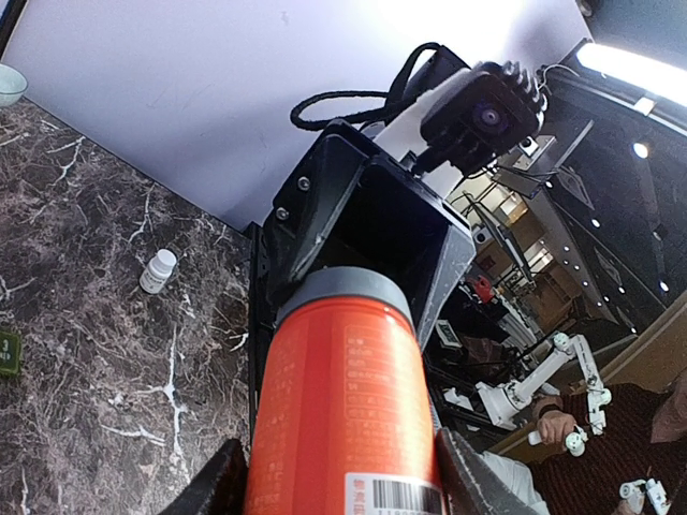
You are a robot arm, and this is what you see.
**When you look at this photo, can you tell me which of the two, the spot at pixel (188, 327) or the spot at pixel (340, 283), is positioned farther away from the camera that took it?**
The spot at pixel (188, 327) is the more distant one.

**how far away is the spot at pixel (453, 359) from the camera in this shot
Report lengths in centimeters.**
Roughly 320.3 cm from the viewpoint.

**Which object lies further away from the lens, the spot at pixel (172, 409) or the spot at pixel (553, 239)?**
The spot at pixel (553, 239) is farther.

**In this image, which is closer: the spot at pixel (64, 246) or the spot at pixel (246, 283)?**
It's the spot at pixel (64, 246).

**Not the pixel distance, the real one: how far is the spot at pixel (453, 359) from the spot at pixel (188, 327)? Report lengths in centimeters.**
314.0 cm

